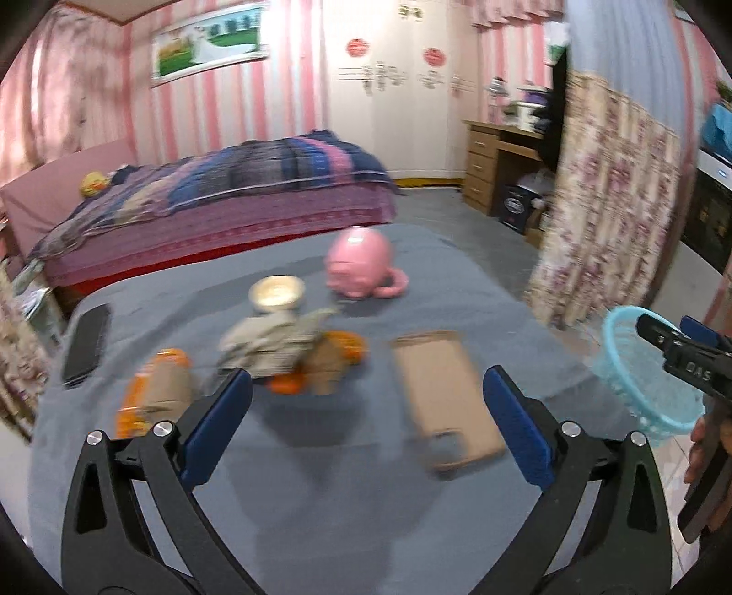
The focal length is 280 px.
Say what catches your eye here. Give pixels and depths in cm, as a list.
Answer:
- grey worktop [320,503]: 16.1 cm
- orange-and-tan wrapper [153,398]: 18.3 cm

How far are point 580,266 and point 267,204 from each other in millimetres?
1235

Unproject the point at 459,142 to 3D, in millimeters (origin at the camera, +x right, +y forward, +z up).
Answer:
(948, 2487, 1515)

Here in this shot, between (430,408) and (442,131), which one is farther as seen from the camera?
(442,131)

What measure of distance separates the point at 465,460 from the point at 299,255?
37.0cm

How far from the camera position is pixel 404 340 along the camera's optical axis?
294 millimetres

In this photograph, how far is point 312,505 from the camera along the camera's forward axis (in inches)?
6.30

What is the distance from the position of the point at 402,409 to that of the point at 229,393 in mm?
177

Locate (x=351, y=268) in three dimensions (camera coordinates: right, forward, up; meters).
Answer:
(-0.017, 0.332, 0.026)

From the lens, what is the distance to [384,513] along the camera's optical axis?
155 mm

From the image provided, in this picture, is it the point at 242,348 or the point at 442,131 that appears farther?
the point at 442,131

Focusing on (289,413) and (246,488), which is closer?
(246,488)

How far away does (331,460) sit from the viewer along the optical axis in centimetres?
19.1

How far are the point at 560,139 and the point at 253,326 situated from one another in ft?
5.44

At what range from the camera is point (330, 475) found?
7.11 inches

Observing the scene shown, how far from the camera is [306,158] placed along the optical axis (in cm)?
112.3

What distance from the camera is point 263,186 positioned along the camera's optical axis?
105.0 cm

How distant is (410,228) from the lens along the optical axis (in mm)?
522
